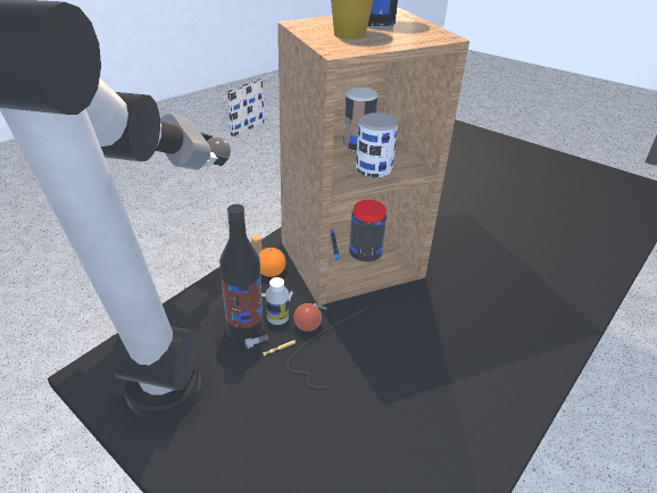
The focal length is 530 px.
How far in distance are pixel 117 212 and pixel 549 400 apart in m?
0.82

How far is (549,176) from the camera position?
64.89 inches

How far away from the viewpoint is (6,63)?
44.0 centimetres

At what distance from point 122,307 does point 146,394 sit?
0.26 metres

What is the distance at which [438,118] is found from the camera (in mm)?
1039

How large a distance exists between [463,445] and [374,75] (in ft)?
2.48

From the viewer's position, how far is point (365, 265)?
49.74 inches

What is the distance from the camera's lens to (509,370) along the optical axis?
1.06 meters

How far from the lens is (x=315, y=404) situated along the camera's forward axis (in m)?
0.98

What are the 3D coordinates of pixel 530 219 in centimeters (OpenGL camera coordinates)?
(52.9, 7.3, -146.6)

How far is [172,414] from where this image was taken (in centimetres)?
93.1

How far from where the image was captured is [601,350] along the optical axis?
233.4 cm

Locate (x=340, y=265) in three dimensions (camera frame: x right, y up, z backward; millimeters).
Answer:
(26, -43, -1259)

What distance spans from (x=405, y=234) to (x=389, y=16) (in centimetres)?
49.7

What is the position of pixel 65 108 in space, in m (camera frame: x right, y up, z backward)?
(-0.252, 0.132, -0.486)

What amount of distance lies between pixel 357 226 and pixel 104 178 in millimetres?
696

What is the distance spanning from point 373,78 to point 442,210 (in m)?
0.46

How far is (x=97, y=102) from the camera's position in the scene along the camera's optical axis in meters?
0.61
